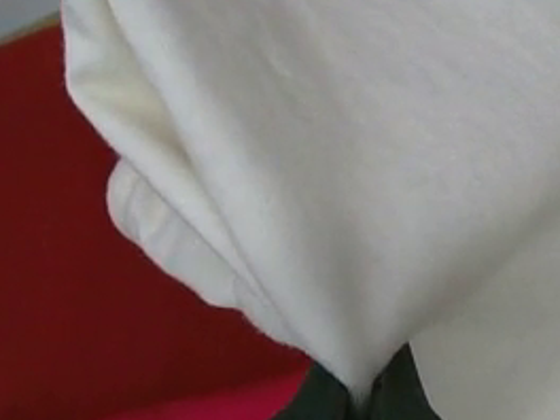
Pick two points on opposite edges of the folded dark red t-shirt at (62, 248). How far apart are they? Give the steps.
Physical size ≈ 17.4 cm
Opposite edges: (4, 46), (111, 415)
Size in the image = √((111 − 4)² + (415 − 46)²) = 384 px
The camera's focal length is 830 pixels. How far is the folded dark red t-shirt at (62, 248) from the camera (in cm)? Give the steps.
Depth = focal length × physical size ÷ size in the image = 830 × 17.4 ÷ 384 = 37.6 cm
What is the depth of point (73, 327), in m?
0.342
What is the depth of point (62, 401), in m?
0.352
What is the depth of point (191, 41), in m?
0.147
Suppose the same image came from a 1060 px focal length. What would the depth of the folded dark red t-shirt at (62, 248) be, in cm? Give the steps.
Depth = focal length × physical size ÷ size in the image = 1060 × 17.4 ÷ 384 = 48.0 cm
